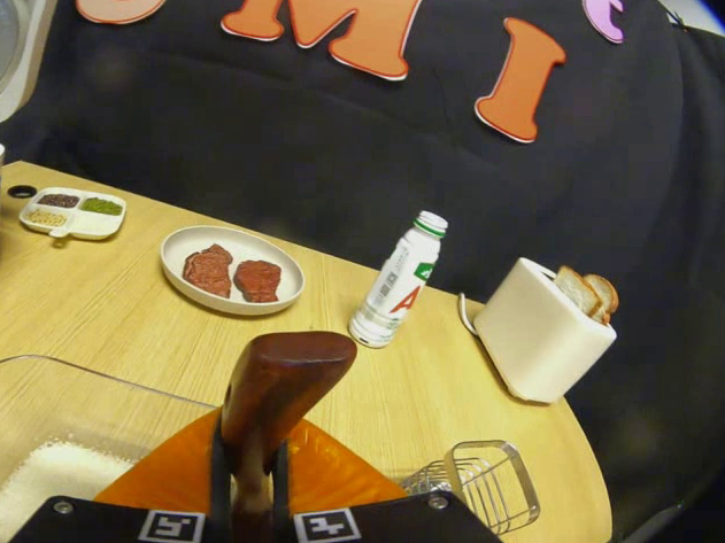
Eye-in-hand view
**Question:** How far back from the lens is the spot at pixel 547,222? I need it in cm. A rough figure will do.
**Answer:** 75 centimeters.

**Question:** Estimate the extra distance from the camera to the spot at pixel 125,397 compared with the spot at pixel 306,485. I need it in cm. A rough figure will do.
**Answer:** 8 centimeters behind.

**Question:** What's the straight distance from the spot at pixel 306,485 over to the spot at pixel 295,238? I need it in cm. A rough figure will do.
**Answer:** Around 67 centimeters.

**Question:** Distance of the spot at pixel 509,318 relative to the spot at pixel 125,397? I need it in cm. A rough figure will do.
**Answer:** My estimate is 53 centimeters.

**Question:** I want to know how far the spot at pixel 54,130 is from the camera. I need it in cm. A rough figure will do.
**Answer:** 54 centimeters, roughly.

**Question:** Tell me the distance from the viewpoint to the spot at pixel 509,318. I need it in cm. A rough figure will do.
**Answer:** It's 55 centimeters away.

**Question:** Between the spot at pixel 54,130 and the spot at pixel 17,338, how far is it? I need it in cm. A rough figure will do.
**Answer:** approx 64 centimeters

**Question:** Depth of the spot at pixel 295,238 from the viewer? I need it in cm. A rough figure will do.
**Answer:** Maybe 73 centimeters.

